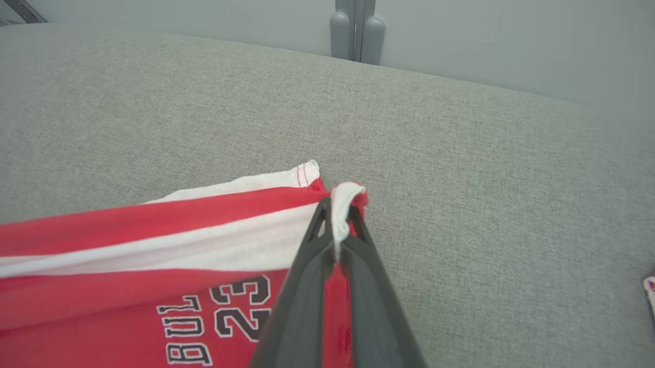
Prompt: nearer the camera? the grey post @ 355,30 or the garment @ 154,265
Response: Looks like the garment.

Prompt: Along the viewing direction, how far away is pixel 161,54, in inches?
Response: I'd say 10.7 inches.

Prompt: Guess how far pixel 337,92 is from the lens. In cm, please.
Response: 24.0 centimetres.

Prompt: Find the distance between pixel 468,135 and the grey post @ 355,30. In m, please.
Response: 0.391 metres or so.

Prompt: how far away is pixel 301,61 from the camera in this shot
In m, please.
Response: I'd estimate 0.262 metres.

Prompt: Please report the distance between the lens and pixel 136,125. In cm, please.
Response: Depth: 22.5 centimetres.

